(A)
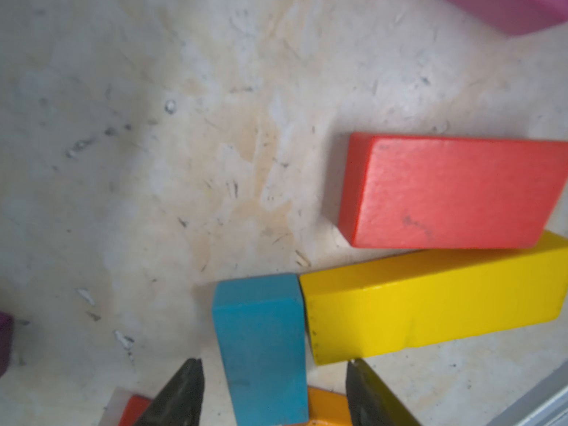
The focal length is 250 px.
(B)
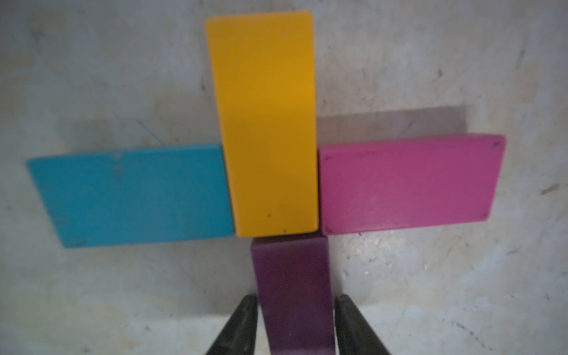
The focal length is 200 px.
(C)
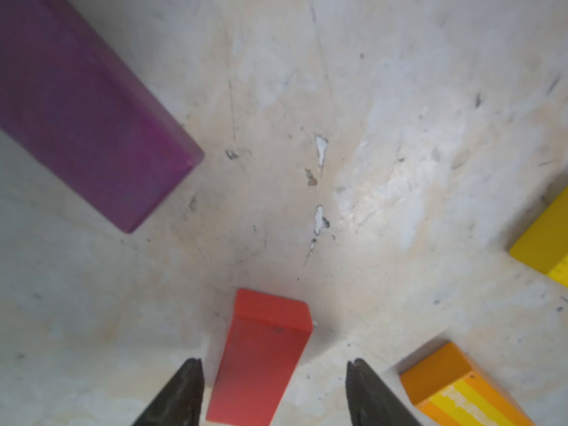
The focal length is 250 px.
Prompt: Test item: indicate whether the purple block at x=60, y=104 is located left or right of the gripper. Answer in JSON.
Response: {"result": "left"}

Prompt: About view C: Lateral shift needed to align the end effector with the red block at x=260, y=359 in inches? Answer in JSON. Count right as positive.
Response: {"right_in": -0.1}

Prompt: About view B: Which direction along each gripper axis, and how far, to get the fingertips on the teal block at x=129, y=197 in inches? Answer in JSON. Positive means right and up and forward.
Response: {"right_in": -2.0, "up_in": 2.3, "forward_in": -0.3}

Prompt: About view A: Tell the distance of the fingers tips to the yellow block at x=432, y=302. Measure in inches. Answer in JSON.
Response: {"result_in": 2.4}

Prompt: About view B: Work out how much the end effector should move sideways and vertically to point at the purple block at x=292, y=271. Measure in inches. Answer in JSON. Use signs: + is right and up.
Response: {"right_in": 0.0, "up_in": 1.2}

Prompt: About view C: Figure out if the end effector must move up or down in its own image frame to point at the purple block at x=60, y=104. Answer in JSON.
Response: {"result": "up"}

